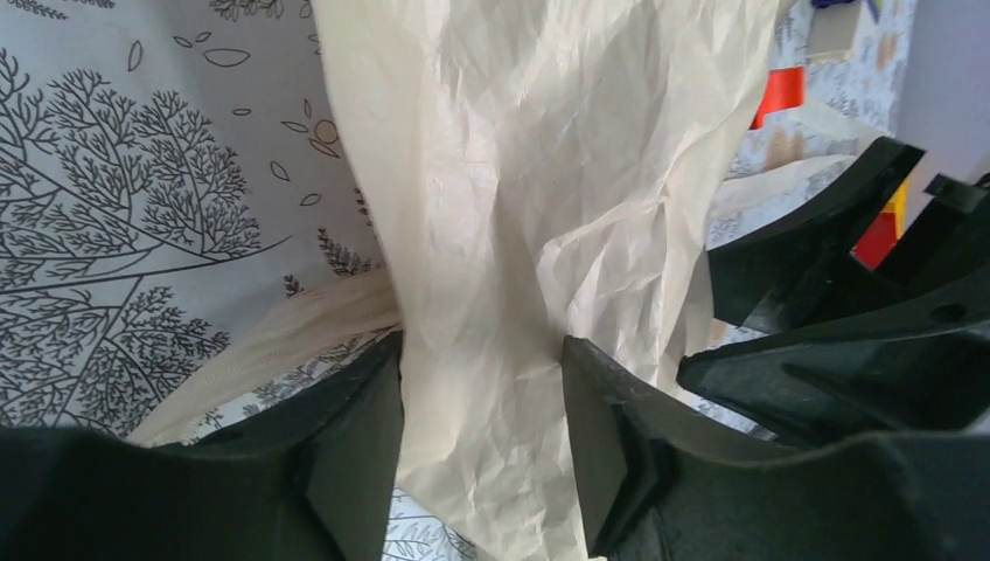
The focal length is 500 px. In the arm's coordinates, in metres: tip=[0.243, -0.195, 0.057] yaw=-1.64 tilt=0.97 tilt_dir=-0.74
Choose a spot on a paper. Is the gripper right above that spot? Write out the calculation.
Paper: at (544, 119)
Spot straight below the gripper: (490, 349)
Offset right in the image ~ 0.007 m
Offset up in the image ~ 0.065 m
Image right, in the arm's axes = (cos(yaw), sin(yaw)) = (cos(-1.64), sin(-1.64)) = (-0.069, -0.998)
Image up, in the arm's axes = (-sin(yaw), cos(yaw)) = (0.998, -0.069)
Move = offset right * image right + offset up * image up = 0.007 * (-0.069, -0.998) + 0.065 * (0.998, -0.069) = (0.064, -0.011) m
Target = tip + move = (0.243, -0.195) + (0.064, -0.011) = (0.307, -0.206) m
Length of the move = sqrt(0.064**2 + (-0.011)**2) = 0.065 m
Lined up (within 0.02 m)? 0.065 >= 0.02, so no
